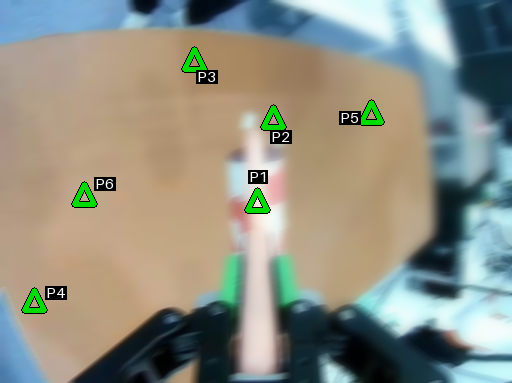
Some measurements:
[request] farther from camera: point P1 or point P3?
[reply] Checking point P1 against point P3, the farther from the camera turns out to be point P3.
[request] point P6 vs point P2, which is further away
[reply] Between point P6 and point P2, the one lying at greater depth is point P2.
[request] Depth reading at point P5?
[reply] Seen from the camera, point P5 lies at a depth of 65.7 centimeters.
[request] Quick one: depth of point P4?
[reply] The range from the camera to point P4 is 27.1 centimeters.
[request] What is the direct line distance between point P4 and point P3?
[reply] The direct distance between point P4 and point P3 works out to 40.0 centimeters.
